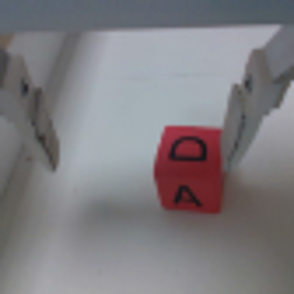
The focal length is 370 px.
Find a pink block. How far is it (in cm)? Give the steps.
Position in the image: (187, 169)
Endpoints: (189, 127), (189, 208)
Size in the image = 208 - 127 = 81 px
Real size ~ 4.3 cm
Depth = focal length * real size / size in the image = 370 * 4.3 / 81 = 19.6 cm
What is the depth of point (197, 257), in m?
0.194
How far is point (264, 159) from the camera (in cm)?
22.4
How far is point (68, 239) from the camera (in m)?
0.210
